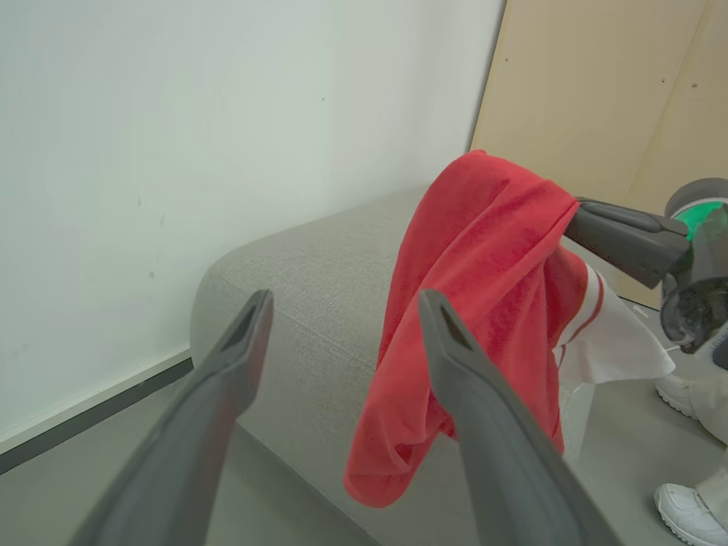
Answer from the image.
Query: camera-to-pixel (616,472) minus camera-to-pixel (80,193)?
A: 26.1 cm
B: 44.4 cm
Result: A: 26.1 cm
Query: If you measured straight from pixel (189,236) to pixel (80,193) with a ruler, what would you get?
A: 19.8 cm
B: 33.5 cm
C: 56.7 cm
D: 11.7 cm
Result: A: 19.8 cm
Query: Tell me the distance from the camera to pixel (202,334).
A: 51.8 cm
B: 165.7 cm
C: 92.6 cm
Result: A: 51.8 cm
Query: Find the distance between pixel (87,111) and the camera.
A: 45.9 cm
B: 82.6 cm
Result: A: 45.9 cm
Query: Determine the additional camera distance of pixel (189,236) over pixel (317,286).
A: 17.7 cm
B: 24.8 cm
C: 48.9 cm
D: 34.8 cm
Result: A: 17.7 cm
